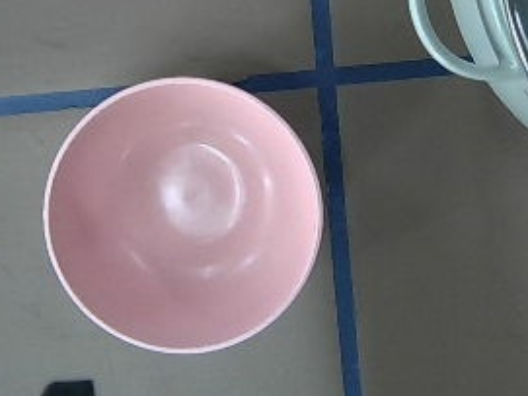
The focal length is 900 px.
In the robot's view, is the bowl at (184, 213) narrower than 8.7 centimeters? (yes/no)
No.

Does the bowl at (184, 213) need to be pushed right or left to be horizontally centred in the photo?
right

